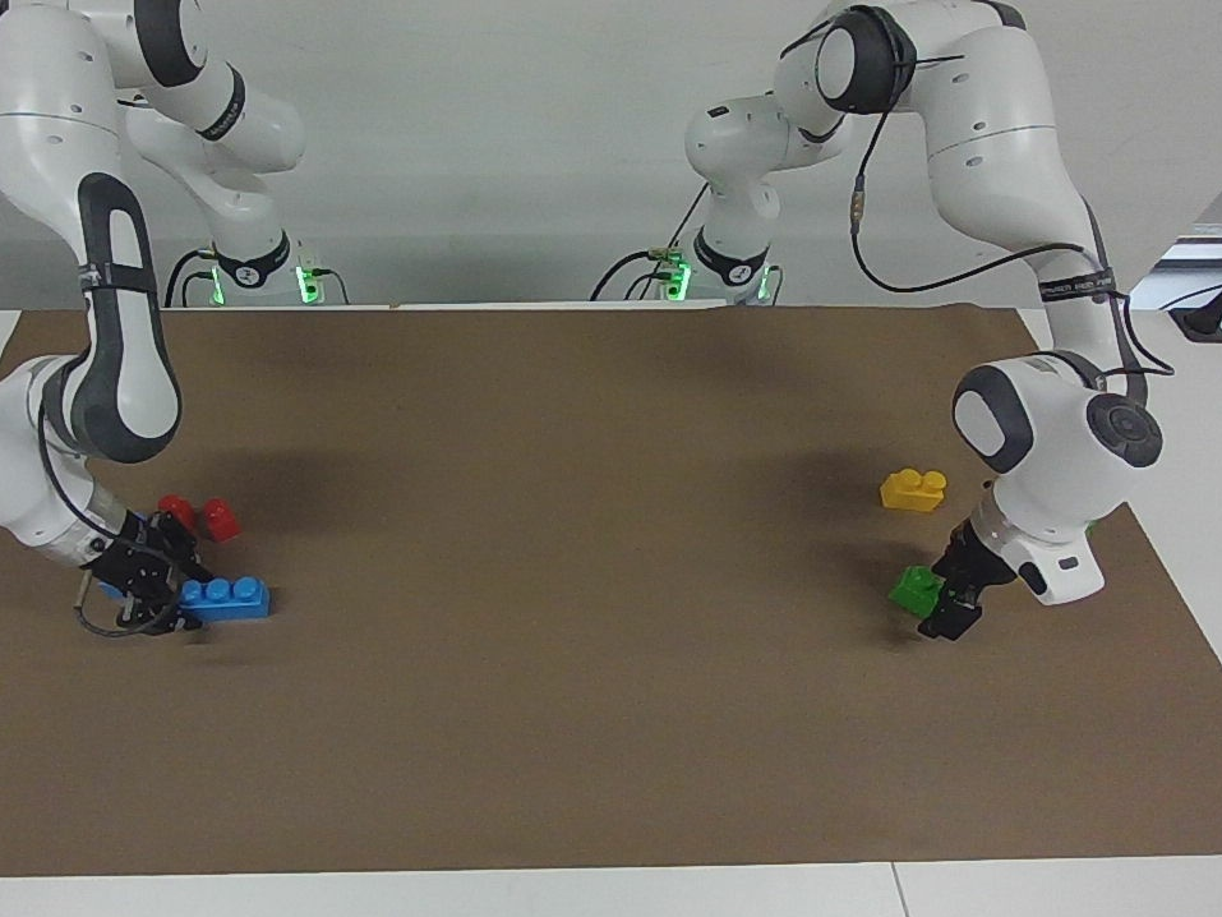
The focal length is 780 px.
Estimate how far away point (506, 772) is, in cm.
83.9
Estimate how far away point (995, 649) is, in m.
0.927
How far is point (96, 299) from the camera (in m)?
0.691
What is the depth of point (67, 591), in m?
0.947
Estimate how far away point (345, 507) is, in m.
1.029
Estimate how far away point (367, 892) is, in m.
0.770
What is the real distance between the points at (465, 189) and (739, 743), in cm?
136.1
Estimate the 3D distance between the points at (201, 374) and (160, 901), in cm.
69.2
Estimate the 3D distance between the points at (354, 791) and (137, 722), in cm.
25.5
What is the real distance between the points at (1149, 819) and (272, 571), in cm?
100.8
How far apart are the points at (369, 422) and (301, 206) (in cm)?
93.0
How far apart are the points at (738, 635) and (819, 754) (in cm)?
15.2
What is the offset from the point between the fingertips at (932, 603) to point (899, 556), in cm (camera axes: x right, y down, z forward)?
-1.6, -5.2, 4.7
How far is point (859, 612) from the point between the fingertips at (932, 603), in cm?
9.0
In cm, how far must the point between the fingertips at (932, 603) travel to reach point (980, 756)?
17.7
